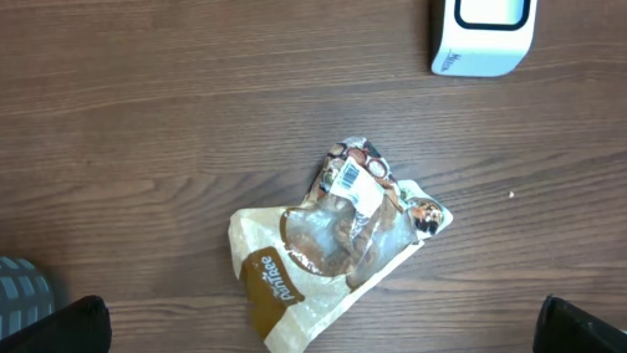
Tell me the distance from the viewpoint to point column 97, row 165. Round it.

17 inches, roughly.

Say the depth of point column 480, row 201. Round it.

Depth: 17 inches.

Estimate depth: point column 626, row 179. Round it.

The camera is 17 inches from point column 626, row 179.

